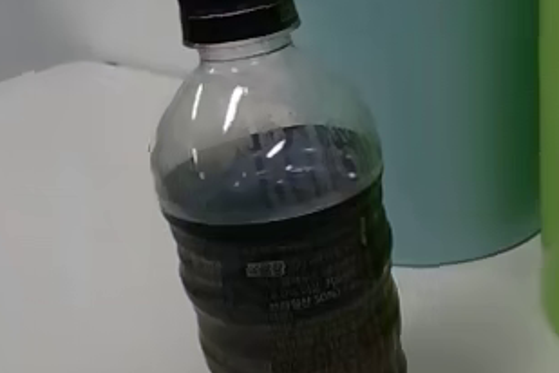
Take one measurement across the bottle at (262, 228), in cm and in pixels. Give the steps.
Real size: about 6.2 cm
Edges: (174, 239), (386, 214)
Size in the image = sqrt((386 - 174)^2 + (239 - 214)^2) = 213 px
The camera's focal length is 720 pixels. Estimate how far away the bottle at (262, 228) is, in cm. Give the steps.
Depth = focal length * real size / size in the image = 720 * 6.2 / 213 = 21.0 cm
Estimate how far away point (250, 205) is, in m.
0.186
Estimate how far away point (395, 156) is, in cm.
35.7
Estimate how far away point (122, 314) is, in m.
0.382
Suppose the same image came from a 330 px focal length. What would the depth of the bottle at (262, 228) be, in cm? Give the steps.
Depth = focal length * real size / size in the image = 330 * 6.2 / 213 = 9.6 cm
